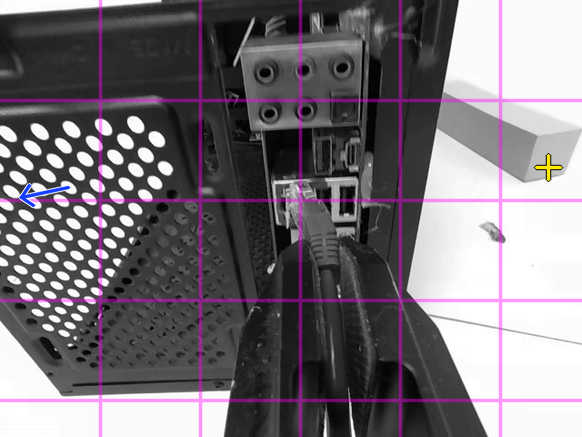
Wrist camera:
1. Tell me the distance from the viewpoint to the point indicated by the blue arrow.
Approx. 12.2 cm
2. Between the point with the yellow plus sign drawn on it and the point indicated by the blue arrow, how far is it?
Approx. 41.6 cm
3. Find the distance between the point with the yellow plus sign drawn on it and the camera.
Approx. 34.6 cm
